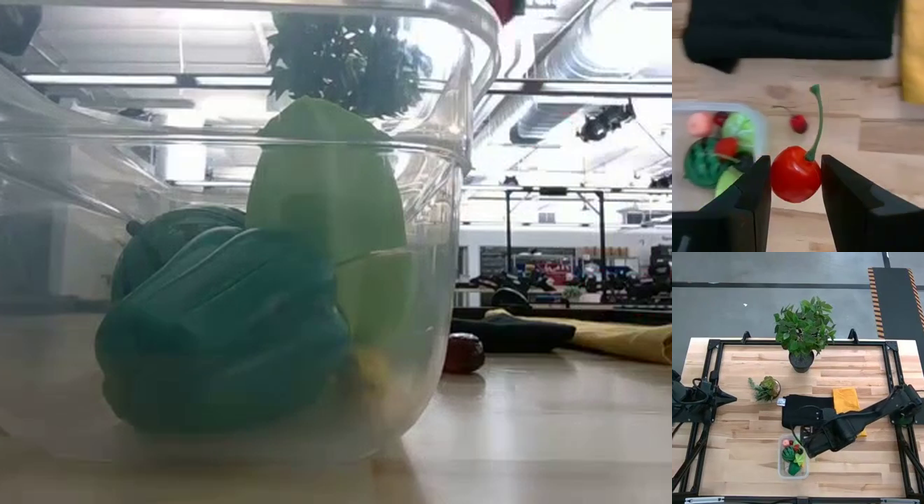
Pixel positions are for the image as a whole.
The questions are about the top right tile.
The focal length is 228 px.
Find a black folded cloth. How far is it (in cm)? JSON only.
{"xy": [790, 29], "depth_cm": 25.3}
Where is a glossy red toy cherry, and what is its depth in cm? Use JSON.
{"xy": [795, 173], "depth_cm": 9.8}
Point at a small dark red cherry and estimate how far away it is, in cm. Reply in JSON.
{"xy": [799, 124], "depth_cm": 26.8}
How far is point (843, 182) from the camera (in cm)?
7.5
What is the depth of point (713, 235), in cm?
3.6
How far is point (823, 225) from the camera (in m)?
0.298
